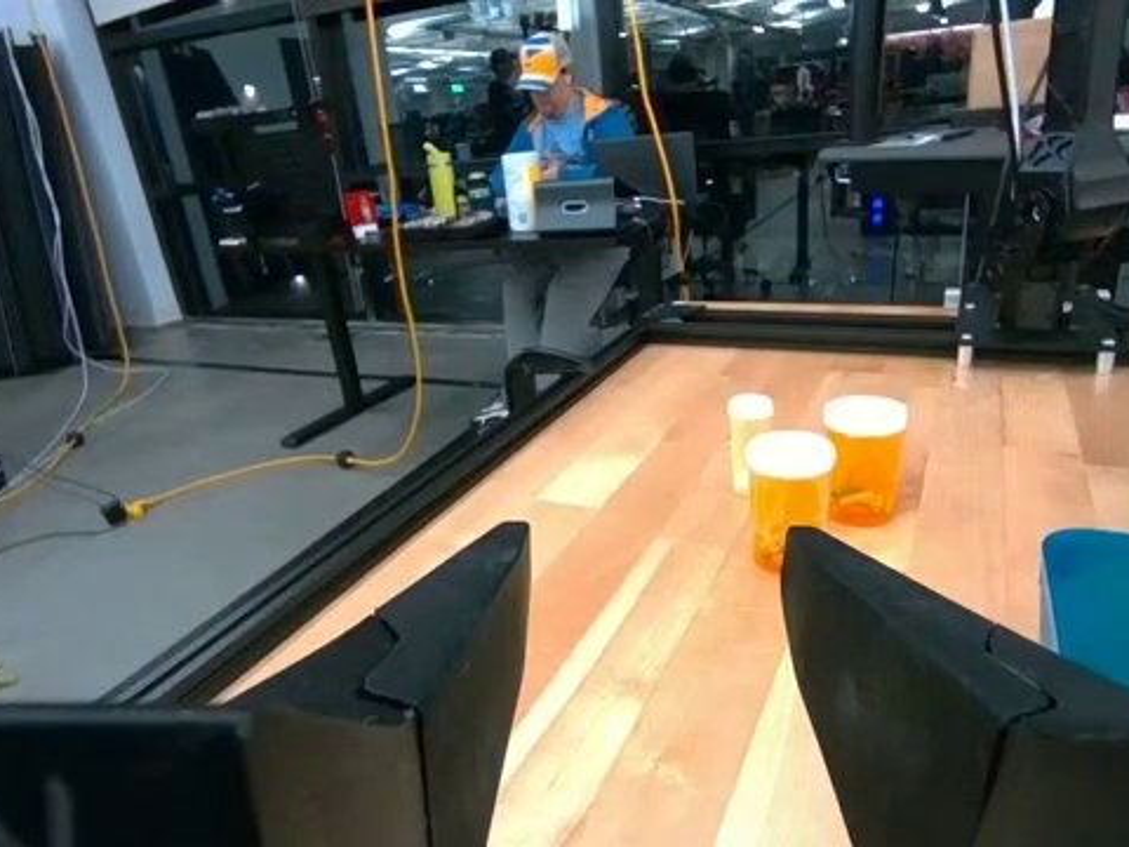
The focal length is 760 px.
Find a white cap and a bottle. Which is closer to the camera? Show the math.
White cap: pixel (859, 415), depth ~ 42.9 cm
Bottle: pixel (441, 172), depth ~ 238.9 cm
Comparison: 42.9 < 238.9
Closer to the camera: white cap
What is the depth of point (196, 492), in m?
2.634
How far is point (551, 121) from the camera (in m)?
2.436
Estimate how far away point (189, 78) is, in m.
3.801
